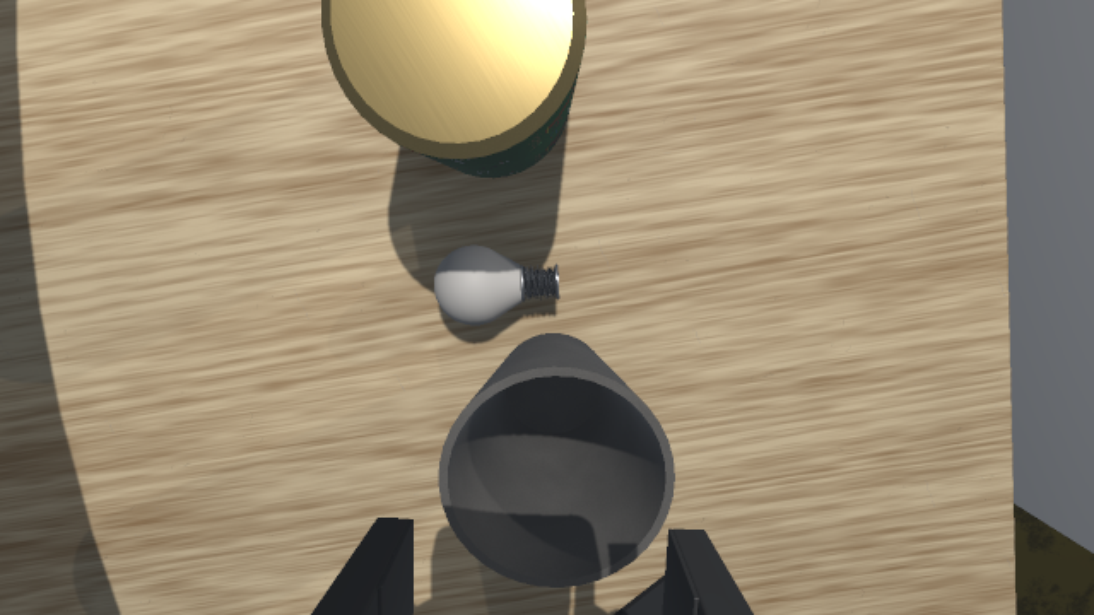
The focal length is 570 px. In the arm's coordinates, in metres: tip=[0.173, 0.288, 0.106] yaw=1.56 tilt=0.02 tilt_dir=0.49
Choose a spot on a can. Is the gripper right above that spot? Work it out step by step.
Can: pixel (460, 76)
Where the gripper would land: (543, 364)
Error right in the picture ~ -0.026 m
Error up in the picture ~ 0.111 m
Picture right, in the arm's axes = (cos(yaw), sin(yaw)) = (cos(1.56), sin(1.56)) = (0.011, 1.000)
Picture up, in the arm's axes = (-sin(yaw), cos(yaw)) = (-1.000, 0.011)
Move = error right * picture right + error up * picture up = -0.026 * (0.011, 1.000) + 0.111 * (-1.000, 0.011) = (-0.111, -0.025) m
New position = tip + move = (0.173, 0.288) + (-0.111, -0.025) = (0.062, 0.263) m
Distance to move = sqrt((-0.111)**2 + (-0.025)**2) = 0.114 m
Lined up (within 0.02 m)? 0.114 >= 0.02, so no
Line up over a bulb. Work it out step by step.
Bulb: pixel (488, 284)
Where the gripper would land: (543, 364)
Error right in the picture ~ -0.024 m
Error up in the picture ~ 0.043 m
Picture right, in the arm's axes = (cos(yaw), sin(yaw)) = (cos(1.56), sin(1.56)) = (0.011, 1.000)
Picture up, in the arm's axes = (-sin(yaw), cos(yaw)) = (-1.000, 0.011)
Move = error right * picture right + error up * picture up = -0.024 * (0.011, 1.000) + 0.043 * (-1.000, 0.011) = (-0.043, -0.024) m
New position = tip + move = (0.173, 0.288) + (-0.043, -0.024) = (0.130, 0.264) m
Distance to move = sqrt((-0.043)**2 + (-0.024)**2) = 0.049 m
Lined up before the move (within 0.02 m)? 0.049 >= 0.02, so no
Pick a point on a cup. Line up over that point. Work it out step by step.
Cup: pixel (556, 468)
Where the gripper would land: (543, 364)
Error right in the picture ~ 0.007 m
Error up in the picture ~ -0.040 m
Picture right, in the arm's axes = (cos(yaw), sin(yaw)) = (cos(1.56), sin(1.56)) = (0.011, 1.000)
Picture up, in the arm's axes = (-sin(yaw), cos(yaw)) = (-1.000, 0.011)
Move = error right * picture right + error up * picture up = 0.007 * (0.011, 1.000) + (-0.040) * (-1.000, 0.011) = (0.040, 0.007) m
New position = tip + move = (0.173, 0.288) + (0.040, 0.007) = (0.213, 0.295) m
Distance to move = sqrt(0.040**2 + 0.007**2) = 0.041 m
Lined up before the move (within 0.02 m)? 0.041 >= 0.02, so no
